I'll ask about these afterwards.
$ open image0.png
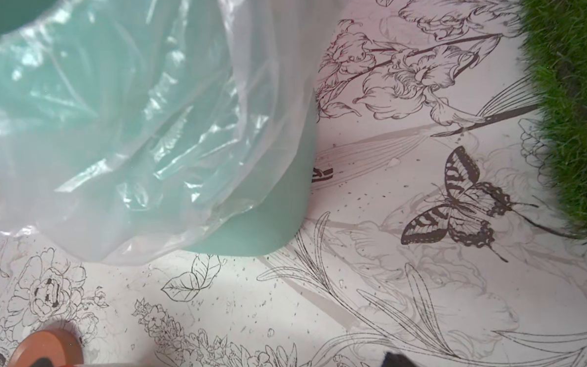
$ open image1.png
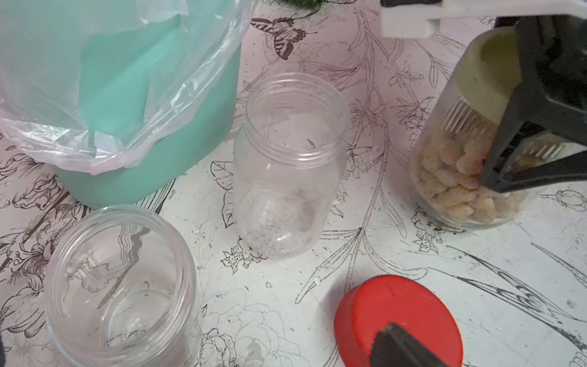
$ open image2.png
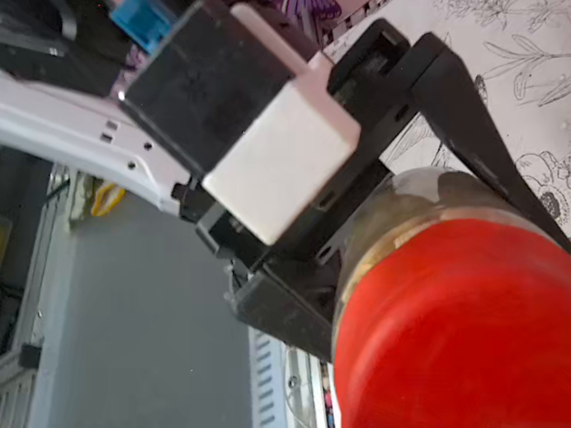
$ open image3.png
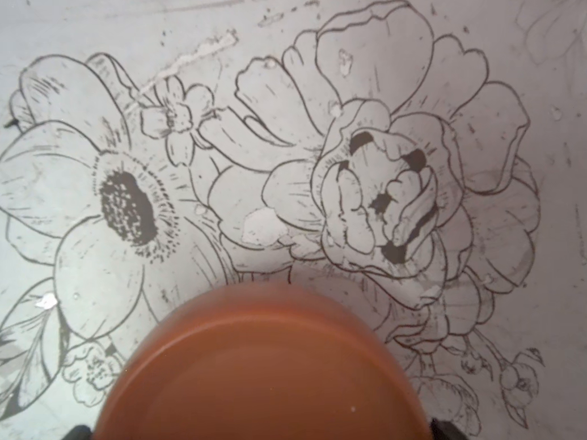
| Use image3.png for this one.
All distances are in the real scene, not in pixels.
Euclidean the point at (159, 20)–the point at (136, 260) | 7.0 centimetres |
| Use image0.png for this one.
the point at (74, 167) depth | 8.9 centimetres |
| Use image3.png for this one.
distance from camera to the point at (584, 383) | 13.8 centimetres |
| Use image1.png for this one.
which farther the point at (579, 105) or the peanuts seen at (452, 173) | The peanuts seen at (452, 173) |
